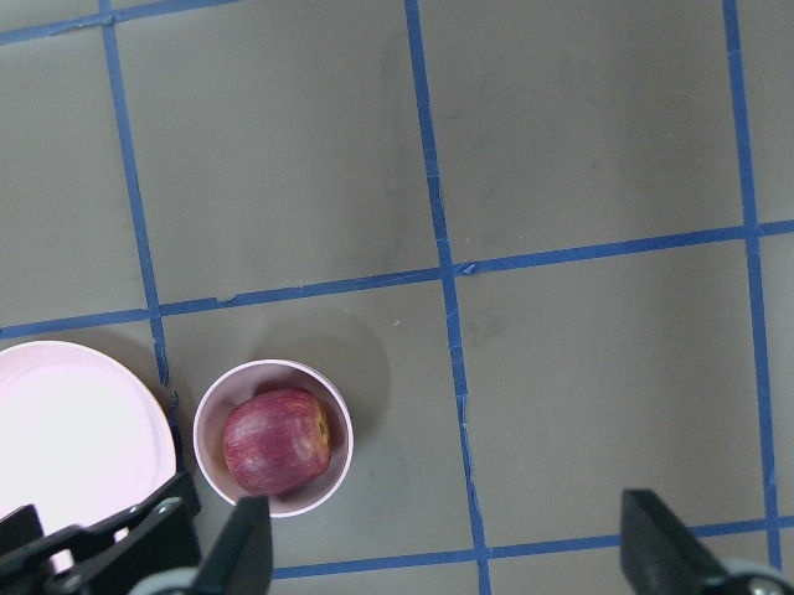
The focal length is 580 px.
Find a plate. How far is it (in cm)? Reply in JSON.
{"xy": [87, 445], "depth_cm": 48.0}
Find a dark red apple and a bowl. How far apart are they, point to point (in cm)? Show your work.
Dark red apple: at (277, 434), depth ≈ 40.4 cm
Bowl: at (257, 377), depth ≈ 44.7 cm
Gap across the image ≈ 4.2 cm
Depth gap = 44.7 − 40.4 = 4.3 cm
Distance = √(gap across the image² + depth gap²) = √(4.2² + 4.3²) = 6.0 cm
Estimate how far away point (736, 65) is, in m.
0.425
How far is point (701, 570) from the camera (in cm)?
11.1
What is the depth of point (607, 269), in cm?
44.5
